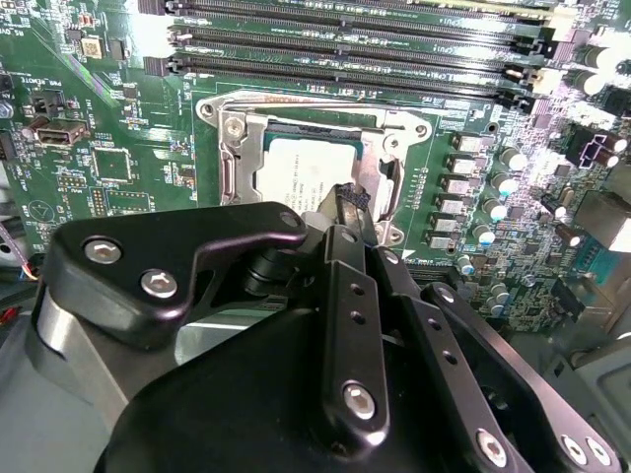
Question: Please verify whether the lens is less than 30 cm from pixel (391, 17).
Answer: yes

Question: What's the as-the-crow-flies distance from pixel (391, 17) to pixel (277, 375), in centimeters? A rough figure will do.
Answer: around 14 cm

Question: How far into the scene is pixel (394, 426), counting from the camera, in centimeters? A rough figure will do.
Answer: around 7 cm

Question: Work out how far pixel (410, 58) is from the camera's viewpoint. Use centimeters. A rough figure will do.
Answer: around 16 cm

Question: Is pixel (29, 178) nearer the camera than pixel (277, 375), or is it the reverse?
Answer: pixel (277, 375)

